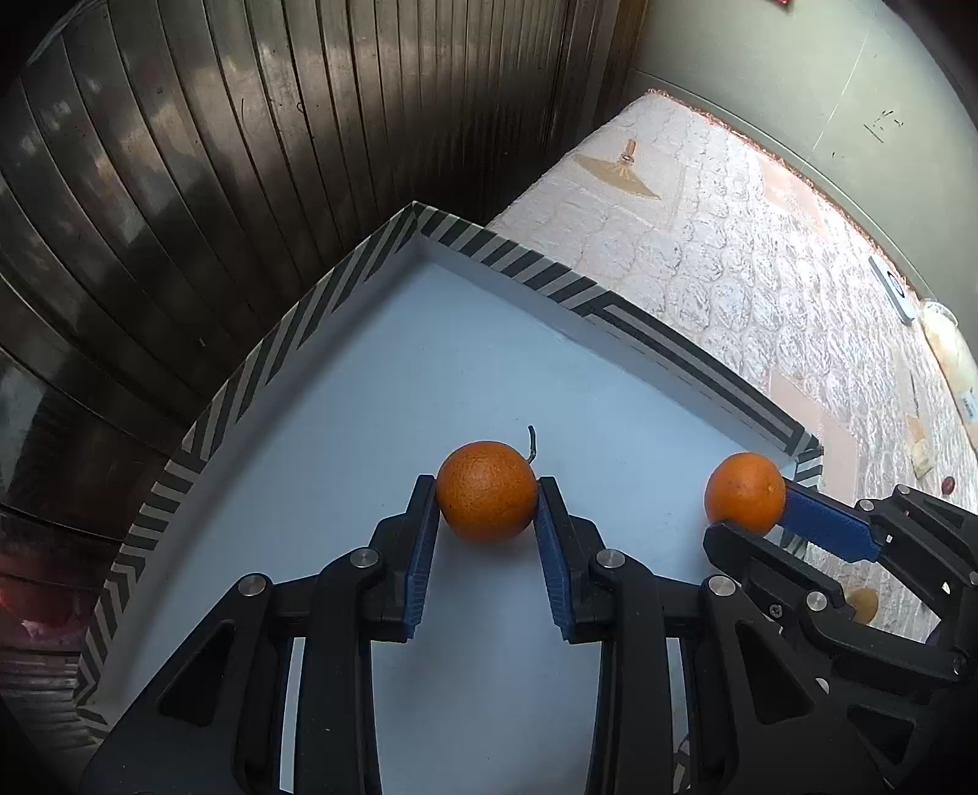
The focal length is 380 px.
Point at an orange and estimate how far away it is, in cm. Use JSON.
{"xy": [488, 491], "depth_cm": 10.2}
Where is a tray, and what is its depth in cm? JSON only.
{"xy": [343, 441], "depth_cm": 14.7}
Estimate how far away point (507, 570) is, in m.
0.131
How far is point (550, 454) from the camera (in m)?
0.150
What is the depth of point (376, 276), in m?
0.163
